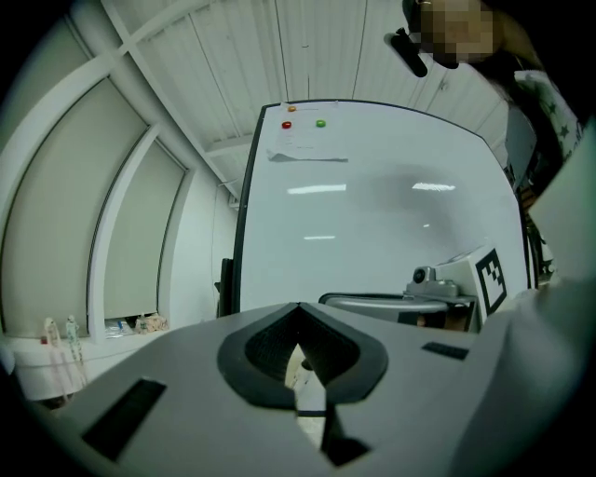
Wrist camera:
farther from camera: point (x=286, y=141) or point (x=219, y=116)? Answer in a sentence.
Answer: Point (x=219, y=116), it's more distant.
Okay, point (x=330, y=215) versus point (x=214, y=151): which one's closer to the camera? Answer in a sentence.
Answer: The closer one is point (x=330, y=215).
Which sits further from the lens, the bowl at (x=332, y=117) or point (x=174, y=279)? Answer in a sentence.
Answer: This photo doesn't show any bowl.
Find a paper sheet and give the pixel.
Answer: (x=307, y=154)
